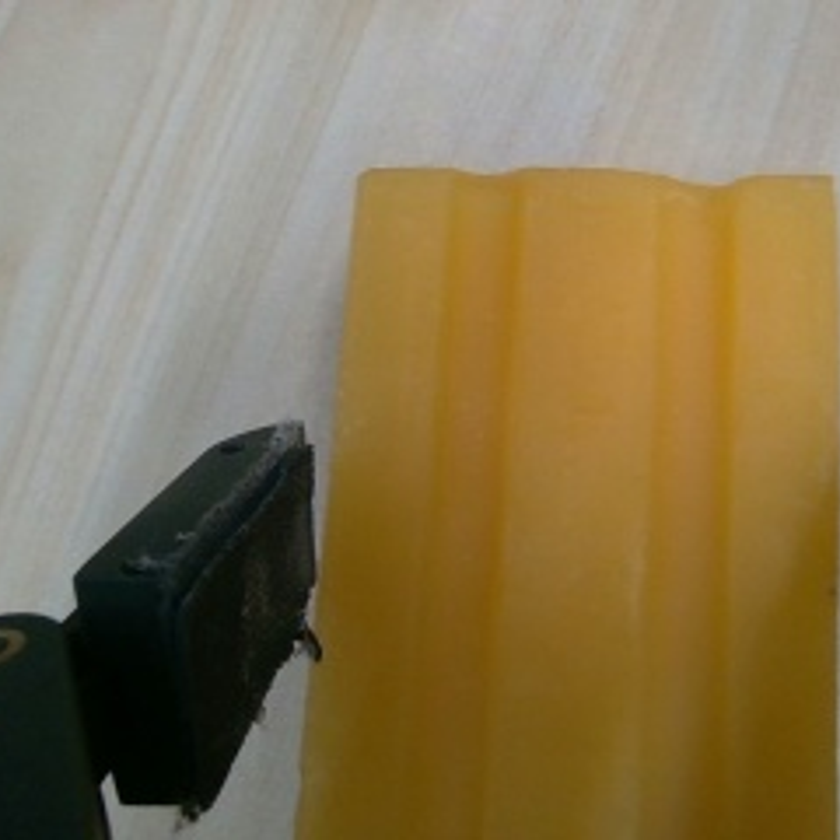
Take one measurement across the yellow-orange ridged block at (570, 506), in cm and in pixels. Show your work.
Actual size ≈ 6.9 cm
Edges: (330, 504), (834, 509)
Size in pixels = √((834 − 330)² + (509 − 504)²) = 504 px
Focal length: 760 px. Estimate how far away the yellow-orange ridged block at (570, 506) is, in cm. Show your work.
Distance from the camera = focal length × actual size ÷ size in pixels = 760 × 6.9 ÷ 504 = 10.4 cm
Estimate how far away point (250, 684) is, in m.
0.08
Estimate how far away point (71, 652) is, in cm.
6.5
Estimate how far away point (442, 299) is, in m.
0.11
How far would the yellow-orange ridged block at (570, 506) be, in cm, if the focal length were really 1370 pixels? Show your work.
Distance from the camera = focal length × actual size ÷ size in pixels = 1370 × 6.9 ÷ 504 = 18.8 cm
